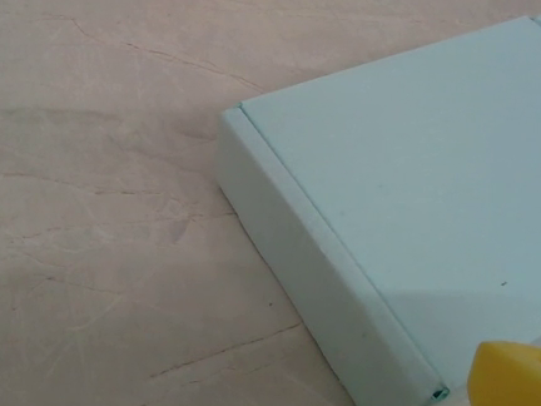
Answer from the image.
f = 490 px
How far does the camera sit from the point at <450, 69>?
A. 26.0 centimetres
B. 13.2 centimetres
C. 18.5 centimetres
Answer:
C
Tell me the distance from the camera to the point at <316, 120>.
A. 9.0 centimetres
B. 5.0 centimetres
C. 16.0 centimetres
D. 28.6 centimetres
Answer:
C
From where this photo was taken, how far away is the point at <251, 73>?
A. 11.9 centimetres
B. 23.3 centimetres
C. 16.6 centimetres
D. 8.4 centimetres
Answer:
B
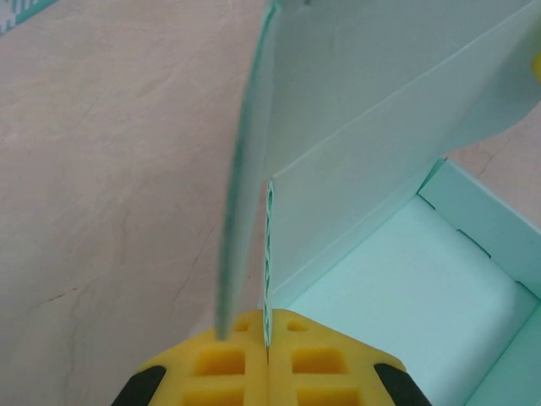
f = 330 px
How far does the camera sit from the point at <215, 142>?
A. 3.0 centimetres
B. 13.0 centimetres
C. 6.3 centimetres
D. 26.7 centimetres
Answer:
D
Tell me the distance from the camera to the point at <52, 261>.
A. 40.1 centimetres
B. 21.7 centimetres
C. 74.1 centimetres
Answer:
B
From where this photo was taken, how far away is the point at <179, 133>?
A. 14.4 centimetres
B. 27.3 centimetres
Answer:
B
